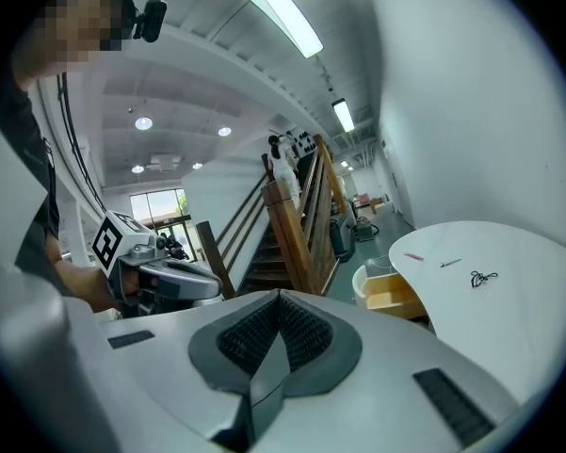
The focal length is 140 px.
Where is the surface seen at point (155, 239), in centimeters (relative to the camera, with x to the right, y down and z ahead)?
(-19.9, 2.3, 17.7)

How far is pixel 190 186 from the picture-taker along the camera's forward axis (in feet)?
6.08

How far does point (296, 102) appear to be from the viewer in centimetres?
168.9

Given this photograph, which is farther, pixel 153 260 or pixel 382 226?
pixel 382 226

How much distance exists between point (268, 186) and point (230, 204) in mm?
1582

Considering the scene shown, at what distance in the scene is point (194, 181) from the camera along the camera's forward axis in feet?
6.24

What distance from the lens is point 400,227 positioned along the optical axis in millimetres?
2566

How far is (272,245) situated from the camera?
2.40m

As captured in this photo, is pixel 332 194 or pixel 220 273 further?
pixel 332 194

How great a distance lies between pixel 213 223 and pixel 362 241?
2.79m

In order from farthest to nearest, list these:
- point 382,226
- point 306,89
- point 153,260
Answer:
point 382,226
point 306,89
point 153,260

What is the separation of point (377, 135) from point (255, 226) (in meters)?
3.67

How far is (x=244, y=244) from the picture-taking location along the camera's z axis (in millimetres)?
2392

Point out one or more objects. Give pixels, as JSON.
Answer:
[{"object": "clip", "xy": [483, 279]}]

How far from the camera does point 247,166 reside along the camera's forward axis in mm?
2865

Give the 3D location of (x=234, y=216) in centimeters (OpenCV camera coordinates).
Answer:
(-83.8, -17.5, 234.4)

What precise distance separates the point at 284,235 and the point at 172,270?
0.89 meters

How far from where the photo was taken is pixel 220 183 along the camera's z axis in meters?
2.27
